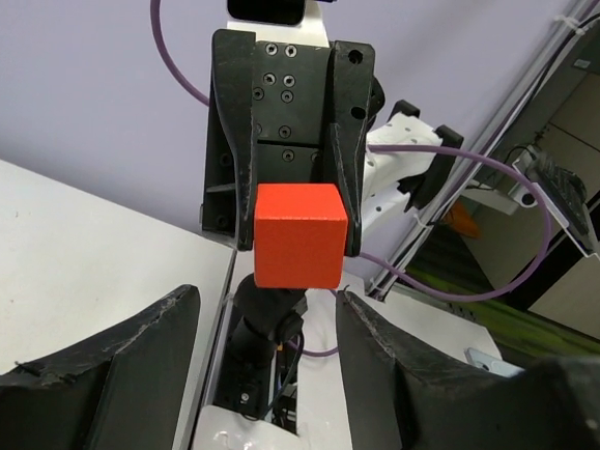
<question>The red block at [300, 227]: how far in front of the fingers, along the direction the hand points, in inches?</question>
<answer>0.3 inches</answer>
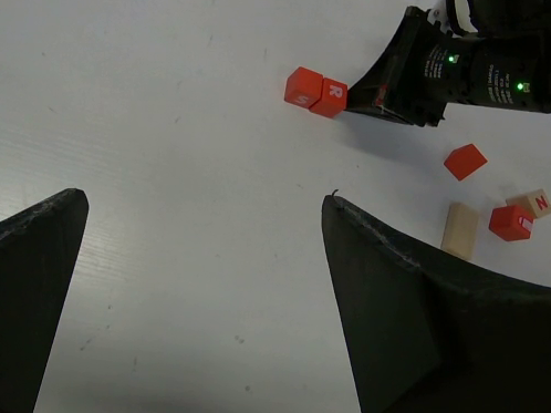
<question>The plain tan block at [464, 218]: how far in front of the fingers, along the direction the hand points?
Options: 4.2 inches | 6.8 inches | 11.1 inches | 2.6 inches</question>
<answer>6.8 inches</answer>
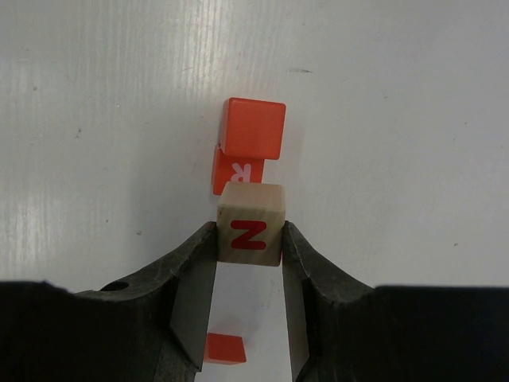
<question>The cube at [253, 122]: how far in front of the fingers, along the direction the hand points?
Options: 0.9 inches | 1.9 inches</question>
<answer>1.9 inches</answer>
